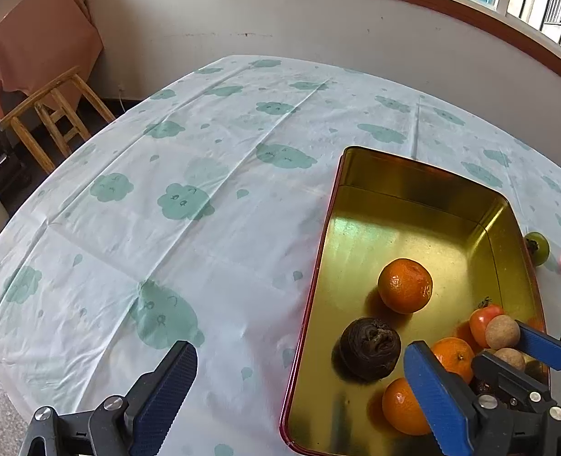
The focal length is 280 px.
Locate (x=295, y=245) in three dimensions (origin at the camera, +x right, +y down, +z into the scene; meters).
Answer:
(0.012, 0.014, 0.226)

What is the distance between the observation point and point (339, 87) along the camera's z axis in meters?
0.463

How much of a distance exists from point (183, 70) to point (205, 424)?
5.255 ft

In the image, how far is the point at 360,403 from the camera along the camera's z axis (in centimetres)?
14.6

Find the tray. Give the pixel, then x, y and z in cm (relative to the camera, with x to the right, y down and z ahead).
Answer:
[421,169], at (12.7, -5.8, 23.2)

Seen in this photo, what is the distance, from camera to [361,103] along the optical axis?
1.376 ft

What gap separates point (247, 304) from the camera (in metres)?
0.191

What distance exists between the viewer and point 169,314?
0.184 metres

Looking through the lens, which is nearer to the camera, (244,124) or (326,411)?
(326,411)

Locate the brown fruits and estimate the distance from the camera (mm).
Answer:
[501,332], 125 mm

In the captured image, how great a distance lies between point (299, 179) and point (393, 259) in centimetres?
12.1

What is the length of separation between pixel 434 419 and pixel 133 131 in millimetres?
447

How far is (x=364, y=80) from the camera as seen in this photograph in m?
0.504

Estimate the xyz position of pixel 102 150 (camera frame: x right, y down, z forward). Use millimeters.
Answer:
(-253, -118, 332)

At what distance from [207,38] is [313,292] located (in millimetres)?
1414

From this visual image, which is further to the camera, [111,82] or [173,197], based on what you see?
[111,82]

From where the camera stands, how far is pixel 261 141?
0.327 m

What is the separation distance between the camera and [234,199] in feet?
0.852

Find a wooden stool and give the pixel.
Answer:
(53, 116)

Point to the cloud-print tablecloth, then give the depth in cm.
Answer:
(192, 248), 22.3 cm

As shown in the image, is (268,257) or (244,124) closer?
(268,257)
